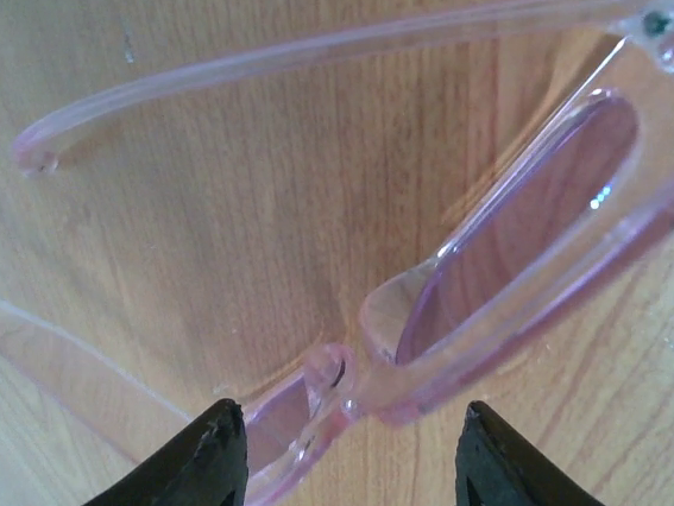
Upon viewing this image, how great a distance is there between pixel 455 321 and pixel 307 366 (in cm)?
4.8

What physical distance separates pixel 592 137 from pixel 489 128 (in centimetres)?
1.7

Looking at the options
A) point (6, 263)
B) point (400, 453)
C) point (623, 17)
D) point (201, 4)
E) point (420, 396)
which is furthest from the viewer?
point (6, 263)

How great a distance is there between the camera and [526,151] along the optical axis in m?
0.08

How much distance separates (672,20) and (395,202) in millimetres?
53

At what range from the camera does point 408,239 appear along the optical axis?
3.93 inches

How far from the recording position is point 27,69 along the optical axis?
0.378 feet

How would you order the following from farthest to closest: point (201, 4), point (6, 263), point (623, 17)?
point (6, 263)
point (201, 4)
point (623, 17)

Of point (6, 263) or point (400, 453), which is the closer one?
point (400, 453)

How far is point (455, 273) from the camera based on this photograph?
3.89 inches

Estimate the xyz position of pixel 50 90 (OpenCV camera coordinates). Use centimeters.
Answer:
(-7.1, -4.0, 11.6)

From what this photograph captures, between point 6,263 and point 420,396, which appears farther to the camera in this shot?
point 6,263

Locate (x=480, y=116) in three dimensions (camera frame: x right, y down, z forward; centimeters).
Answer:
(2.6, -2.4, 8.3)

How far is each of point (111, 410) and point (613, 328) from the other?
7.20 inches

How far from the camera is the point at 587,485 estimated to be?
4.54 inches

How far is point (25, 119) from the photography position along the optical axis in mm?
124

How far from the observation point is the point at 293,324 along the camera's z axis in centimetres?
12.5

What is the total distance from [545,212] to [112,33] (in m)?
0.10

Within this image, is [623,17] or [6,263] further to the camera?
[6,263]

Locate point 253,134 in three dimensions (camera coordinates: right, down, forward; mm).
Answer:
(-18, -25, 101)

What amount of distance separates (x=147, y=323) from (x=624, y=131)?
0.451 feet

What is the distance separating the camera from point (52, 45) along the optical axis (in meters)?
0.11

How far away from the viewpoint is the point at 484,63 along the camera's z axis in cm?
7.8
